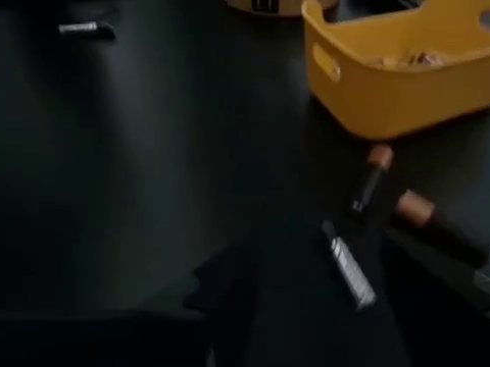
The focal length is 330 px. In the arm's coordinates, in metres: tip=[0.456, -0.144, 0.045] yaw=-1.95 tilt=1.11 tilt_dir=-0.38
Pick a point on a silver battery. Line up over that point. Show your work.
Silver battery: pixel (349, 269)
Spot straight below the gripper: (308, 307)
Gap right in the picture ≈ 0.019 m
Gap up in the picture ≈ 0.014 m
Picture right, in the arm's axes = (cos(yaw), sin(yaw)) = (cos(-1.95), sin(-1.95)) = (-0.370, -0.929)
Picture up, in the arm's axes = (-sin(yaw), cos(yaw)) = (0.929, -0.370)
Move = gap right × picture right + gap up × picture up = 0.019 × (-0.370, -0.929) + 0.014 × (0.929, -0.370) = (0.006, -0.023) m
New position = tip + move = (0.456, -0.144) + (0.006, -0.023) = (0.462, -0.167) m
Length of the move = √(0.006² + (-0.023)²) = 0.024 m
Lined up before the move (within 0.02 m)? 0.024 ≥ 0.02, so no
